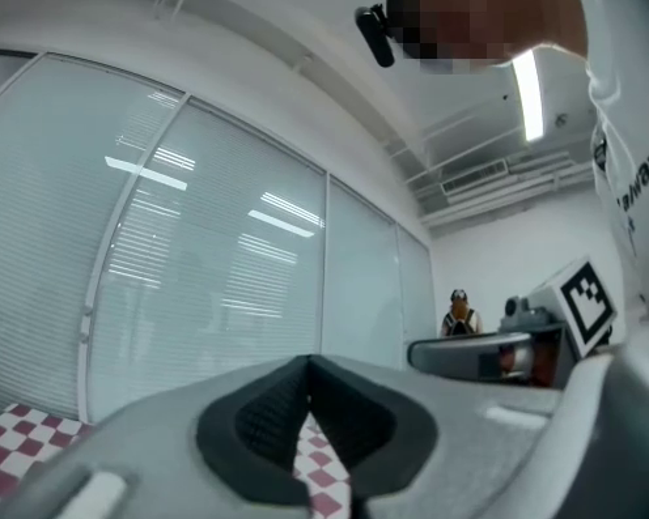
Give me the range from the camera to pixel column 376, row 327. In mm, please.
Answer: 1577 mm
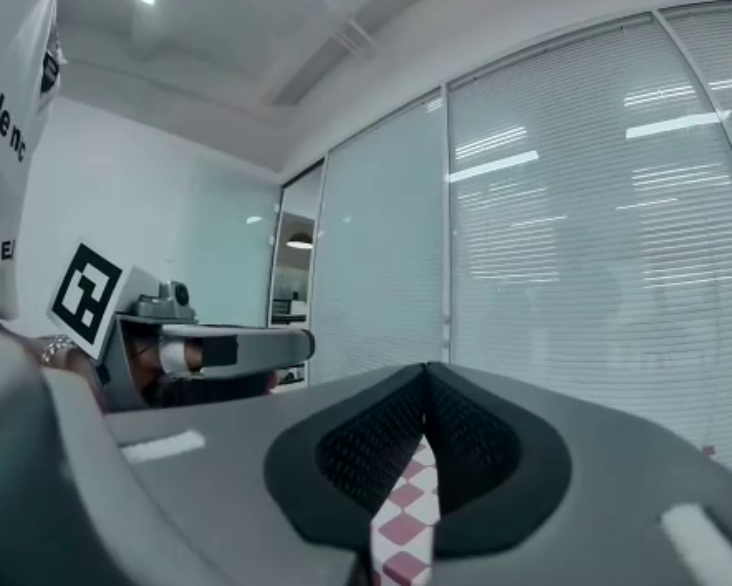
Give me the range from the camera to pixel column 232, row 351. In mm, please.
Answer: 168 mm
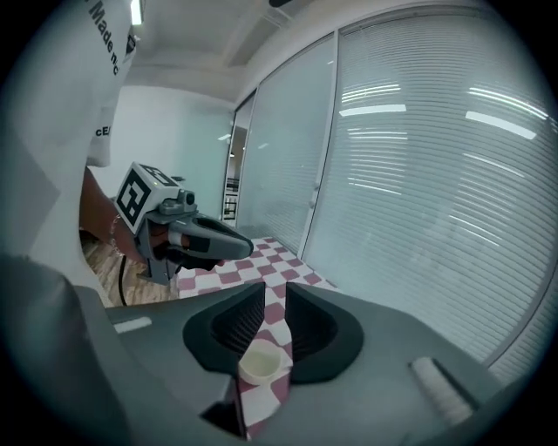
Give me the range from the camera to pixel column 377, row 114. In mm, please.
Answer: 396 mm
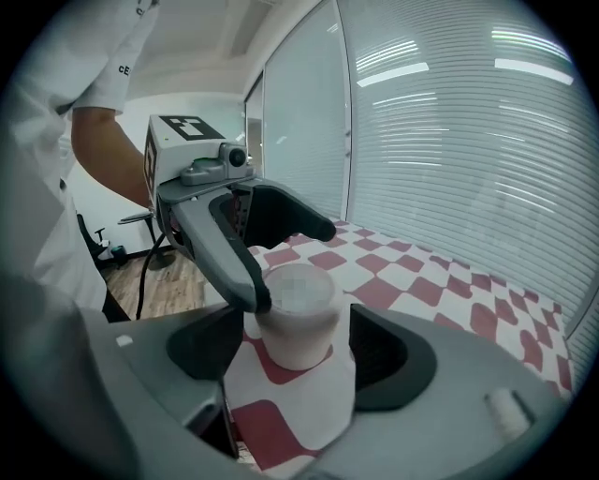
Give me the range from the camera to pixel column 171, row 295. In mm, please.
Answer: 1140 mm
